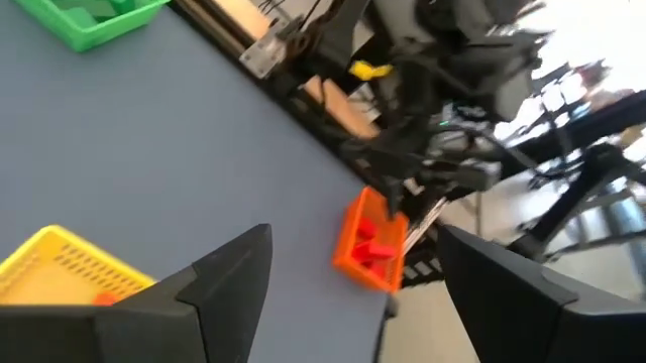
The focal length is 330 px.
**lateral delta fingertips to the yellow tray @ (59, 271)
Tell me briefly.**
From here, 26.3 cm left.

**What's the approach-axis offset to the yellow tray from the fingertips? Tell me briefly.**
Roughly 16.2 cm ahead of the tips.

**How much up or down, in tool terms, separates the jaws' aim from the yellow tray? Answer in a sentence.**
Nudge it 12.7 cm down.

